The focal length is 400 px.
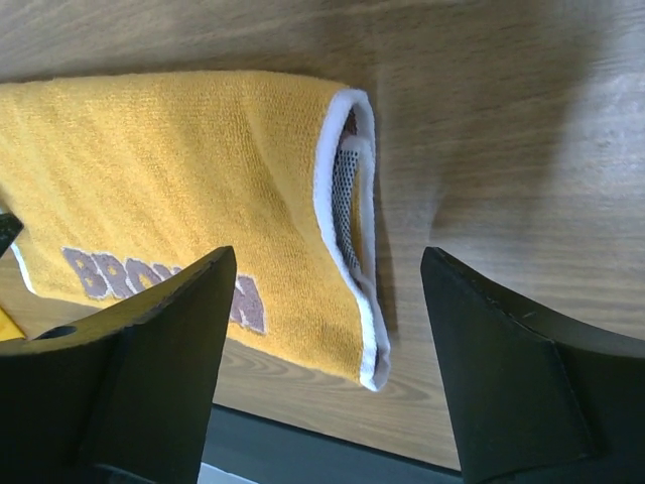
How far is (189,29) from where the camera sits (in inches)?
6.08

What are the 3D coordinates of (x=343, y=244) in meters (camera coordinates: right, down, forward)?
(0.007, 0.001, 0.159)

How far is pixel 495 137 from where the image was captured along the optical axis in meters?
0.13

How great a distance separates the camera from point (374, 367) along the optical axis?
0.623 feet

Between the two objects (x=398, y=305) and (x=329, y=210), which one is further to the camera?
(x=398, y=305)

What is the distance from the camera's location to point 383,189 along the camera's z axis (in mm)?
156

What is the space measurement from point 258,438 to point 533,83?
27.8 centimetres

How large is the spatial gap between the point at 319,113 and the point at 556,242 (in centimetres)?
9.5

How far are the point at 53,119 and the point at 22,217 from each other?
11.1 cm

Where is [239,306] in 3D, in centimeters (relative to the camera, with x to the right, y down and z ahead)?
(-4.5, 3.4, 20.7)

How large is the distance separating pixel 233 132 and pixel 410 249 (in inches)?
3.35

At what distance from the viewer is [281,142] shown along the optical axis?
143 mm

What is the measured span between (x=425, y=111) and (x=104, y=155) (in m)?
0.15

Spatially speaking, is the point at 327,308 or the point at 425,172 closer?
the point at 425,172

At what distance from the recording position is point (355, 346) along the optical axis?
190 millimetres

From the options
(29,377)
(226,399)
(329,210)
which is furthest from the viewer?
(226,399)

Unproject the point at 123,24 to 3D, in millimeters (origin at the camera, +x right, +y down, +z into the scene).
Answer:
(-85, -91, 165)

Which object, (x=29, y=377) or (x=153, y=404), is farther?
(x=153, y=404)

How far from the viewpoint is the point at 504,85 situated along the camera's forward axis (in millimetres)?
122

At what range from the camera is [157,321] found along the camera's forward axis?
85 mm

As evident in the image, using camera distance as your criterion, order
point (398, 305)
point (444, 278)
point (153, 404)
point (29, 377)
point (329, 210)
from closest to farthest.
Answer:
point (29, 377), point (153, 404), point (444, 278), point (329, 210), point (398, 305)

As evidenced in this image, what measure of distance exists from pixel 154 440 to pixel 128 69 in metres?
0.16

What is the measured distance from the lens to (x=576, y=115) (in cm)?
11.9
